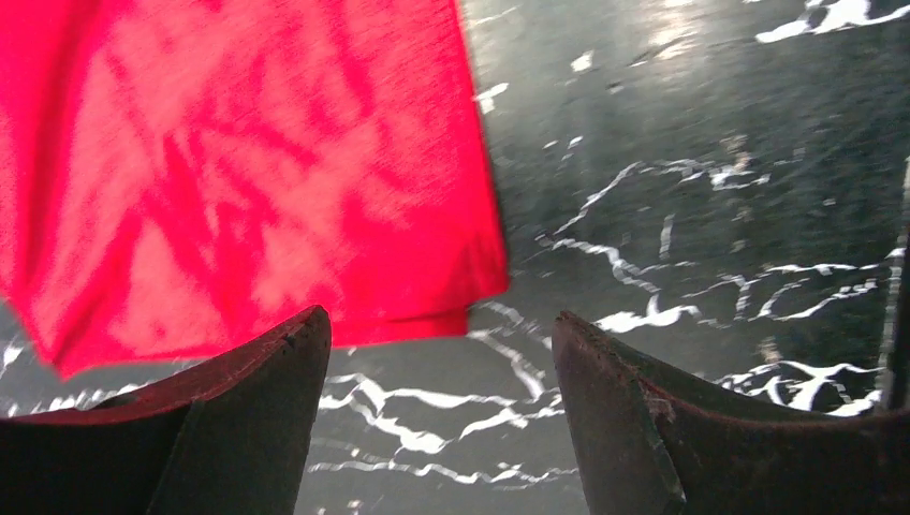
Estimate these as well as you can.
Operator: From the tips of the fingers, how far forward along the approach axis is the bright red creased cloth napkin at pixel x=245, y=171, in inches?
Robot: Roughly 2.6 in.
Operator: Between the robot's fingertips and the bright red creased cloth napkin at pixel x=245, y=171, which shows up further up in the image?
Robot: In the image, the bright red creased cloth napkin at pixel x=245, y=171 appears further up.
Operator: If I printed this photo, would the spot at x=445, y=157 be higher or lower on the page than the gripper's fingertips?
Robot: In the photo, the spot at x=445, y=157 appears higher than the gripper's fingertips.
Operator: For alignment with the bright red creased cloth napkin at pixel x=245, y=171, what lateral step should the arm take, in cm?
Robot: 8.0 cm left to line up with the bright red creased cloth napkin at pixel x=245, y=171.
